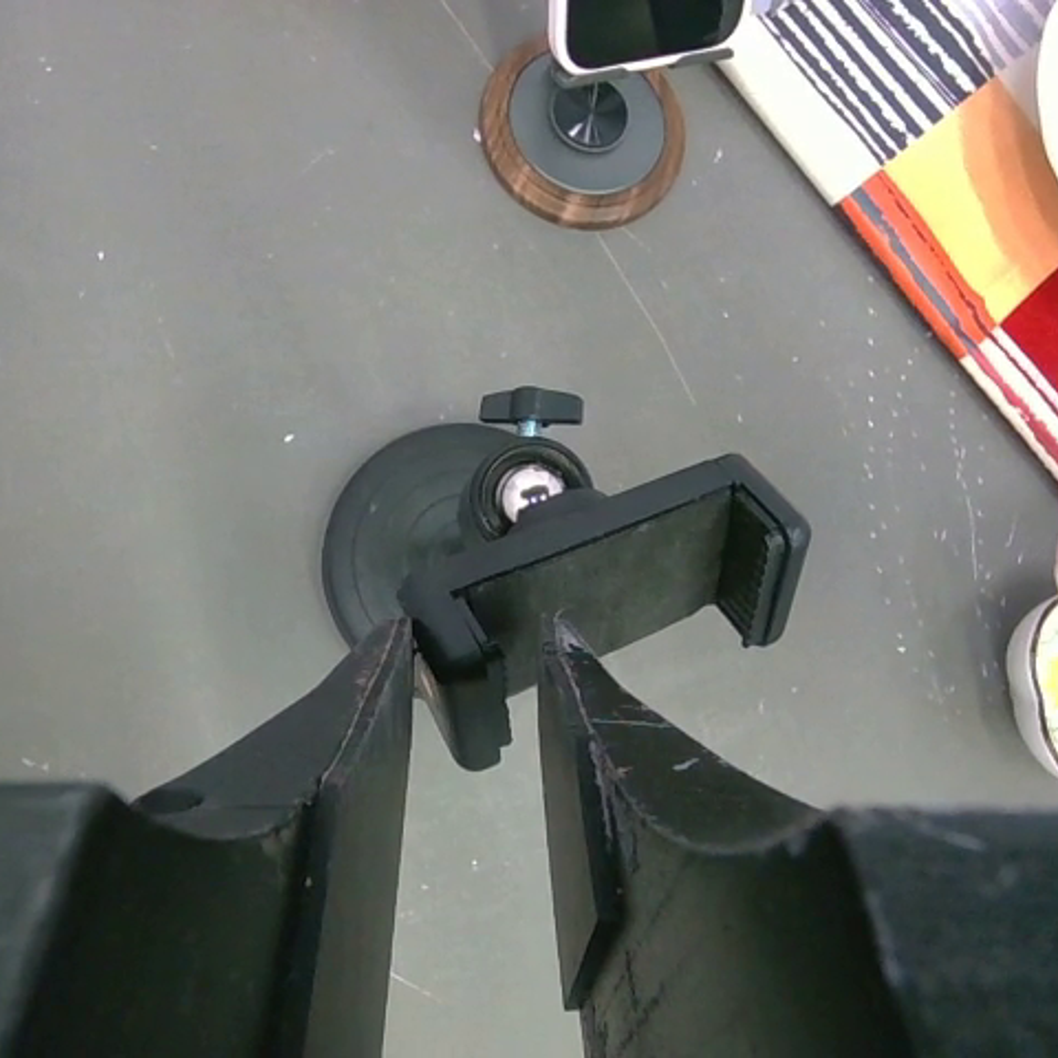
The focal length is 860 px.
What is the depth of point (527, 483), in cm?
17.9
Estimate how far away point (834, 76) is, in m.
0.407
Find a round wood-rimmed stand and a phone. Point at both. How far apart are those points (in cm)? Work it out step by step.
Round wood-rimmed stand: at (585, 155), depth ~ 37.6 cm
Phone: at (600, 38), depth ~ 30.3 cm
Offset in the image plane ~ 1.1 cm
Depth offset = 37.6 - 30.3 = 7.3 cm
Straight-line distance = sqrt(offset in the image plane**2 + depth offset**2) = sqrt(1.1**2 + 7.3**2) = 7.4 cm
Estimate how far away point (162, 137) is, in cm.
35.8
